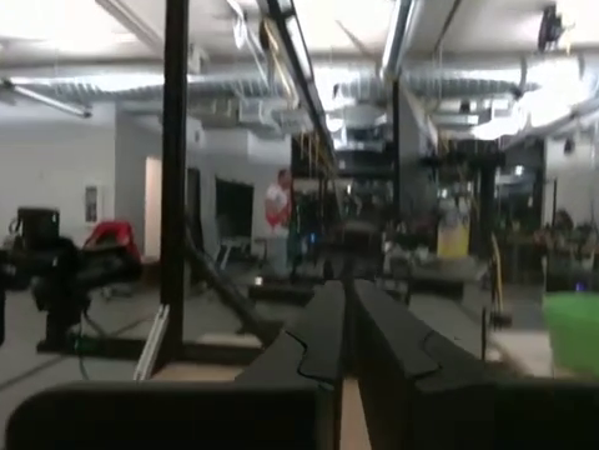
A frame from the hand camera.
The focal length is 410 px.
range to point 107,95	16.7 ft.
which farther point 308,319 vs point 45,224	Point 45,224.
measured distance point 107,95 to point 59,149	3.1 ft.
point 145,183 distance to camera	17.8 ft.
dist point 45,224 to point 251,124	15.4 ft.
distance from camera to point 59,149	17.1 ft.
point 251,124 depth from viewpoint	17.2 ft.
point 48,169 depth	17.1 ft.
